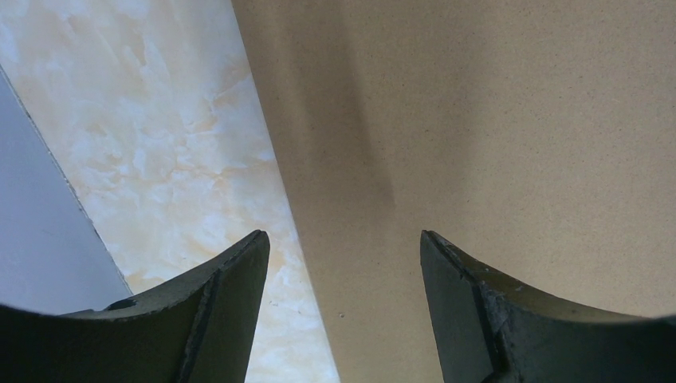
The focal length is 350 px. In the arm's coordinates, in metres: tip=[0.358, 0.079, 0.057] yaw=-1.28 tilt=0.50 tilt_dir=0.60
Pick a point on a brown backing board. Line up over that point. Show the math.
Brown backing board: pixel (470, 119)
Going straight down, the gripper lands at: (355, 201)
Offset right in the picture ≈ 0.052 m
Offset up in the picture ≈ 0.046 m
Picture right, in the arm's axes = (cos(yaw), sin(yaw)) = (cos(-1.28), sin(-1.28)) = (0.287, -0.958)
Picture up, in the arm's axes = (-sin(yaw), cos(yaw)) = (0.958, 0.287)
Move = offset right × picture right + offset up × picture up = 0.052 × (0.287, -0.958) + 0.046 × (0.958, 0.287) = (0.059, -0.037) m
Goal = tip + move = (0.358, 0.079) + (0.059, -0.037) = (0.417, 0.042) m
Length of the move = √(0.059² + (-0.037)²) = 0.070 m
Already lined up (within 0.02 m)? 0.070 ≥ 0.02, so no
